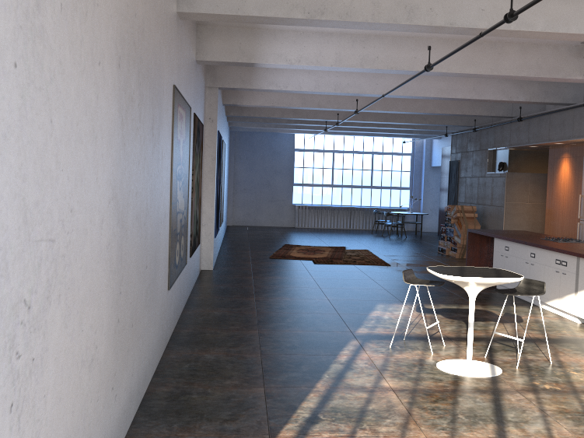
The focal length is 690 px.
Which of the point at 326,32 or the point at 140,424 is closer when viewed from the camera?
the point at 140,424

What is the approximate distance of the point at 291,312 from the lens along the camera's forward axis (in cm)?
924

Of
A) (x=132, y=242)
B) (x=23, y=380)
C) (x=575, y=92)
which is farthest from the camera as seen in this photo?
(x=575, y=92)

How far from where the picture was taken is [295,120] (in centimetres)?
2060

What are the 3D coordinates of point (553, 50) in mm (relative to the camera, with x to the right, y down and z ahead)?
(3963, -2549, 10422)

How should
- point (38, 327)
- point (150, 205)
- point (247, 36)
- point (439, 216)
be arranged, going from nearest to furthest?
point (38, 327) → point (150, 205) → point (247, 36) → point (439, 216)

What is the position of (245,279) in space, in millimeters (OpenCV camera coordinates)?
(-819, 1066, 12106)

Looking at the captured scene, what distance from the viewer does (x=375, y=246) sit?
19496 mm

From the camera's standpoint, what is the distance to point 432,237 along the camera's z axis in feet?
77.1

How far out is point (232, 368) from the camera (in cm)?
641

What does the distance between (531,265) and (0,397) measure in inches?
377

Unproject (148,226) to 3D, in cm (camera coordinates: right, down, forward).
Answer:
(-114, 6, 546)

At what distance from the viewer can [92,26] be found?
327cm

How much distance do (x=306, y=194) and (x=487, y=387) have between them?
67.4ft

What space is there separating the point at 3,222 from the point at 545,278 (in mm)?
9207

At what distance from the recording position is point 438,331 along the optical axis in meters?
8.32

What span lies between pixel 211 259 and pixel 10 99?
11132 mm

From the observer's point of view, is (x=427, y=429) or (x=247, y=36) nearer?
(x=427, y=429)

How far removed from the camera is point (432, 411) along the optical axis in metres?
5.38

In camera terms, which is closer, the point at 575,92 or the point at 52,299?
the point at 52,299

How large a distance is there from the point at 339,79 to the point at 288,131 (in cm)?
1150

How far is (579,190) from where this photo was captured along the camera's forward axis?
529 inches

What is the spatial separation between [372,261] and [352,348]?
8.19 meters
